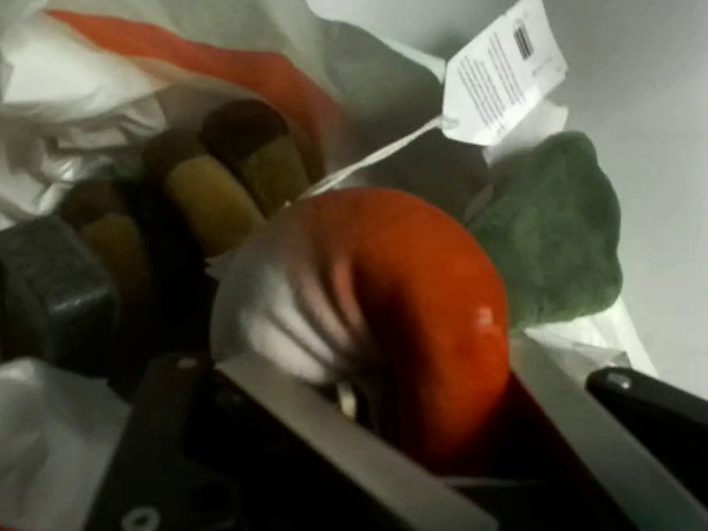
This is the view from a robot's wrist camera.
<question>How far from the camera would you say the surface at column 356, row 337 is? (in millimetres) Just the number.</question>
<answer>118</answer>
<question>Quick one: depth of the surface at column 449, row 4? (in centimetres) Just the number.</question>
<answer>20.9</answer>
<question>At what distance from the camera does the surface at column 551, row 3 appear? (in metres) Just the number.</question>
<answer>0.206</answer>
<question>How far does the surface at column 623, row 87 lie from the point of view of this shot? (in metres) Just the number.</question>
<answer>0.216</answer>
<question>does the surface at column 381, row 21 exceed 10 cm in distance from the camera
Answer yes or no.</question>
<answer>yes</answer>
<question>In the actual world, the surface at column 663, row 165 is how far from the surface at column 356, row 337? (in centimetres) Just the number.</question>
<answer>16.4</answer>
